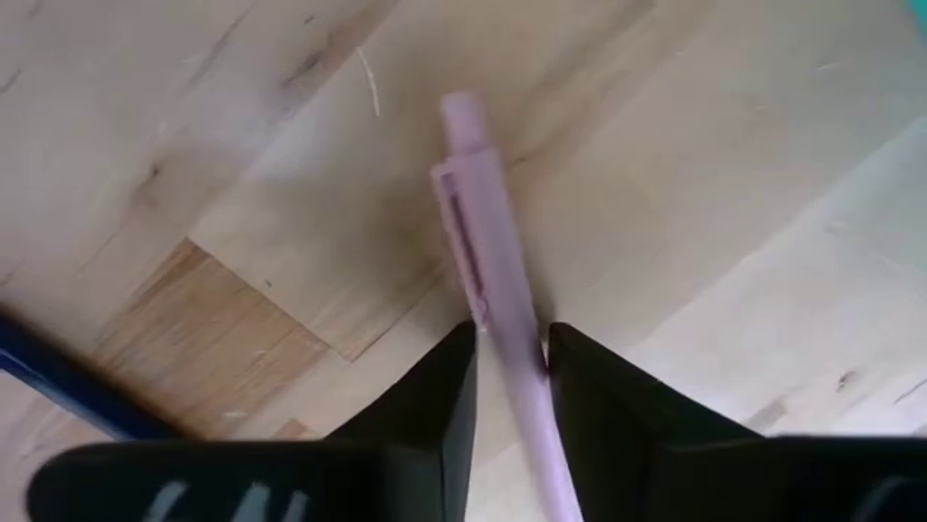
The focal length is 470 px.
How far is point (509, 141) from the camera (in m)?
0.096
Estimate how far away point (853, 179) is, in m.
0.108
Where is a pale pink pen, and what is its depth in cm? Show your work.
Location: (471, 193)
Edges: (473, 317), (530, 304)
Apparent size = sqrt((530 - 473)**2 + (317 - 304)**2) = 58 px
Physical size ~ 1.3 cm
Distance from the camera = focal length * physical size / apparent size = 470 * 1.3 / 58 = 10.5 cm
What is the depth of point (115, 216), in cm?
9.1
